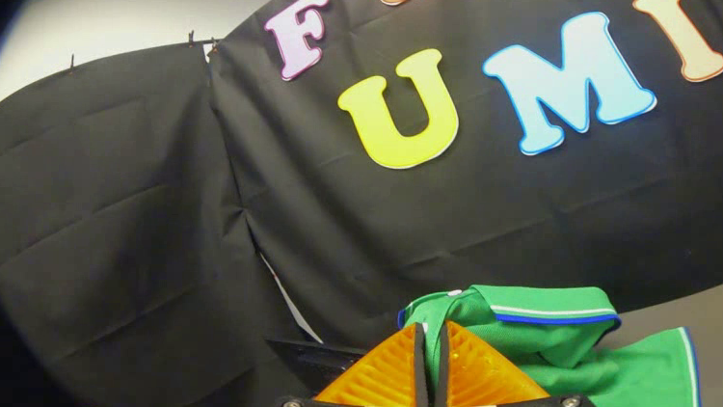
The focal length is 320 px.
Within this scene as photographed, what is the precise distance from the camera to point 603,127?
534 millimetres

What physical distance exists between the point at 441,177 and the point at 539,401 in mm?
740

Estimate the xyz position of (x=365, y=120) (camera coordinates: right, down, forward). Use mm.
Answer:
(5, -266, 859)

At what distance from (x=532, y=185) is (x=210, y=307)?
1.000 meters

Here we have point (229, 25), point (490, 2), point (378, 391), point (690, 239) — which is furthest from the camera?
point (229, 25)

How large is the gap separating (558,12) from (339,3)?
0.682 metres

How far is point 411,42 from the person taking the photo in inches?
30.24

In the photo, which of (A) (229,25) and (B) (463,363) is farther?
(A) (229,25)

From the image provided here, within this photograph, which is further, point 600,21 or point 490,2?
point 490,2

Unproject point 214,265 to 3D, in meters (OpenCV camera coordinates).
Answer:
(-0.481, 0.224, 0.919)

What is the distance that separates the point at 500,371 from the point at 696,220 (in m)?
0.795

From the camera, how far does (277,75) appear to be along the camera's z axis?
988mm

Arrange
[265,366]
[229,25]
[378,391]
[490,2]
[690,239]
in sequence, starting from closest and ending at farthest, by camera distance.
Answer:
[378,391] < [690,239] < [490,2] < [265,366] < [229,25]

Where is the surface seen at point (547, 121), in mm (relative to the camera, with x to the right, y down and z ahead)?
(419, -221, 613)

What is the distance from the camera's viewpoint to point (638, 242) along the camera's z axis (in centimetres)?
52.6

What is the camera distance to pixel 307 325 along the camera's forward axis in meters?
1.021

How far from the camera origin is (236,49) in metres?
1.072

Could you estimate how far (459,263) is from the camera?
77.6 centimetres

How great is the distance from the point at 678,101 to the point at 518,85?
409 millimetres

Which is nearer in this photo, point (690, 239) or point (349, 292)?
point (690, 239)

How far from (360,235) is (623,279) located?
728 mm

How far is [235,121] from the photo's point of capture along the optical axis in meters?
1.038

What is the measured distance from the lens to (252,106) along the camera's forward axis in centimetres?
103.1
